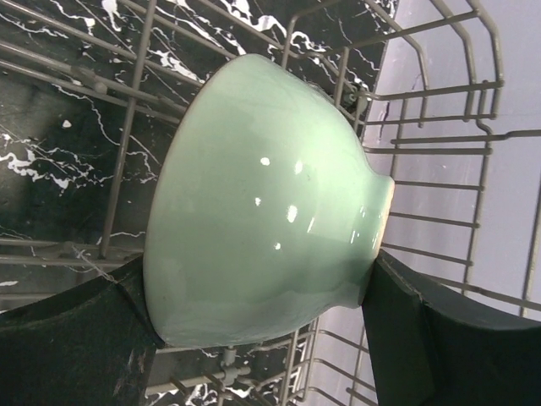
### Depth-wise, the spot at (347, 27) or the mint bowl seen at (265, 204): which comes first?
mint bowl seen at (265, 204)

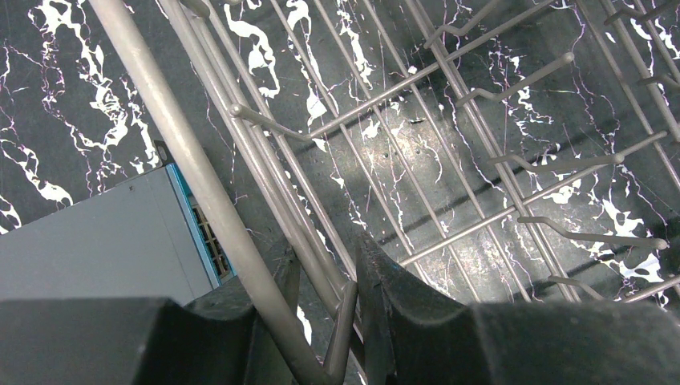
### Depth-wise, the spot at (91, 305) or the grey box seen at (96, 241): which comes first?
spot at (91, 305)

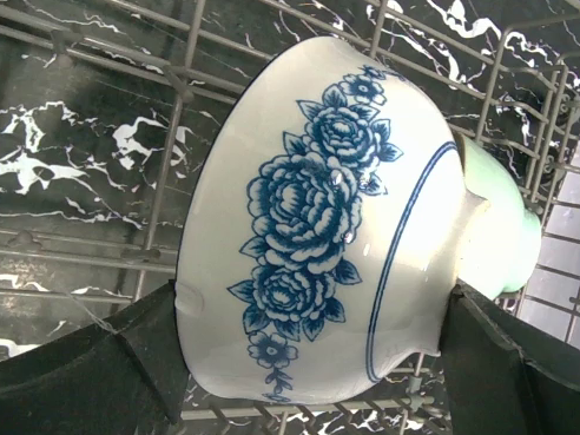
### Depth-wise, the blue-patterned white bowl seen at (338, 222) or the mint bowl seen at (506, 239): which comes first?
blue-patterned white bowl

